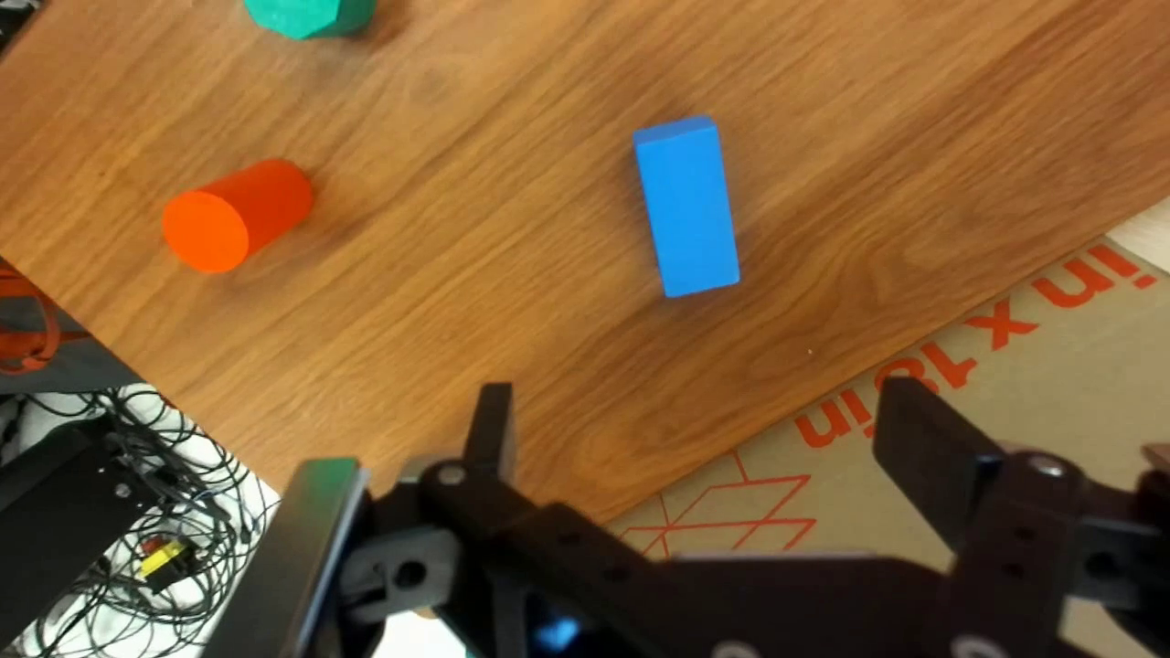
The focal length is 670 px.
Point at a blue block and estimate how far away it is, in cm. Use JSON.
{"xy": [676, 147], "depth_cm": 23.5}
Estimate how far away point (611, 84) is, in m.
0.269
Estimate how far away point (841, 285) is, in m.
0.300
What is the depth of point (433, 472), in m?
0.113
